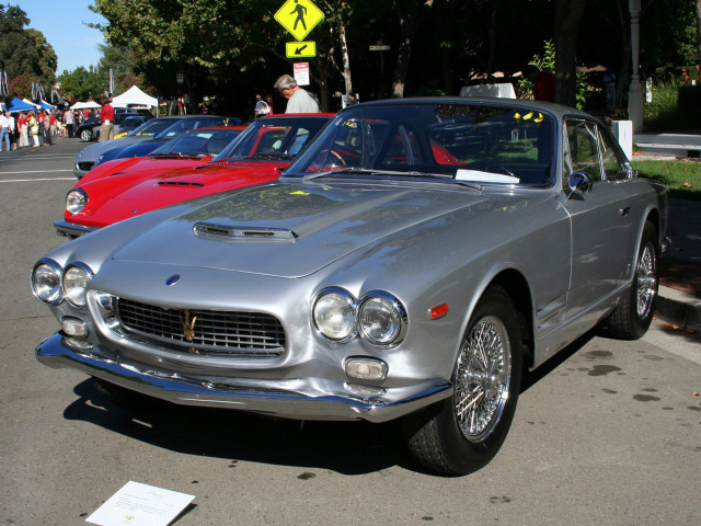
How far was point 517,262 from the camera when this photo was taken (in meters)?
3.76

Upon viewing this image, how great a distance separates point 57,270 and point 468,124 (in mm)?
2415

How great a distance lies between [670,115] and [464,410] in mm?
20054

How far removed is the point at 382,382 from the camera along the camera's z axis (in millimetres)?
3109

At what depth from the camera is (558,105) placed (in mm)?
5039

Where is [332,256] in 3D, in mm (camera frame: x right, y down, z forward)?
(-74, -25, 3373)

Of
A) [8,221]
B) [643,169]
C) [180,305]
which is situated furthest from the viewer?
[643,169]

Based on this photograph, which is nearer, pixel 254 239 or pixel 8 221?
pixel 254 239

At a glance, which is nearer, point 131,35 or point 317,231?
point 317,231

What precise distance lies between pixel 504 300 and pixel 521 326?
0.36 m

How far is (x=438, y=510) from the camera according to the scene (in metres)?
3.29

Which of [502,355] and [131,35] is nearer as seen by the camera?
[502,355]

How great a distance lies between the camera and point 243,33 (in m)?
31.9

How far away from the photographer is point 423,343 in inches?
123

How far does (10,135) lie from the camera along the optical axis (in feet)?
132

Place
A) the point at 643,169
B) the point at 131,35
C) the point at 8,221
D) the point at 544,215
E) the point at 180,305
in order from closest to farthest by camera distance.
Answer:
the point at 180,305, the point at 544,215, the point at 8,221, the point at 643,169, the point at 131,35

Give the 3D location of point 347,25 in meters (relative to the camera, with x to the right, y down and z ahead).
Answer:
(-0.09, -7.82, 27.12)

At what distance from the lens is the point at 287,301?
3.16 metres

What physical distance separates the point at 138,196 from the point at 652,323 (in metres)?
4.37

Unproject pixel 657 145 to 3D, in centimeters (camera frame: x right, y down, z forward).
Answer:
(616, -236, 1648)

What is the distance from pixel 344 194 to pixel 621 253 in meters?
1.91

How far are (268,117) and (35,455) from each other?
5161 mm

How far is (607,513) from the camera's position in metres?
3.26
